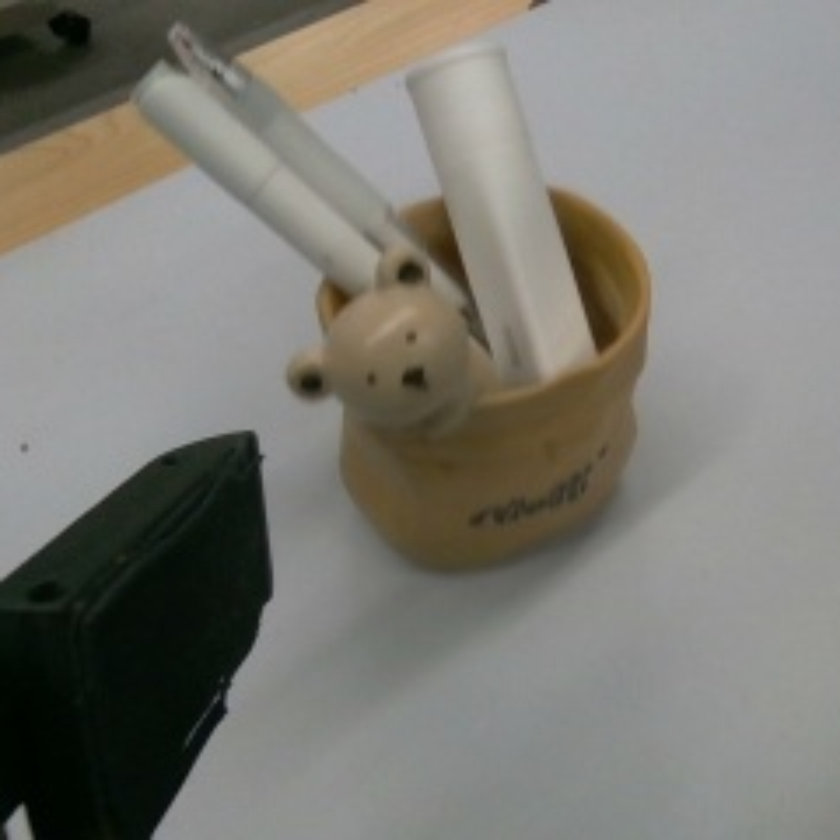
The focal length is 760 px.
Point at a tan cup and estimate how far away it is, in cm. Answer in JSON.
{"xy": [470, 495], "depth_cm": 18.2}
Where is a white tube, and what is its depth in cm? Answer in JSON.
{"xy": [460, 85], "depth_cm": 16.1}
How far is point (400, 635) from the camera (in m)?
0.21
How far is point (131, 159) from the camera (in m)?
0.36
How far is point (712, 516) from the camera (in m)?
0.23
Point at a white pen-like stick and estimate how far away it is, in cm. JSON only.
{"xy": [187, 113], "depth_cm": 14.7}
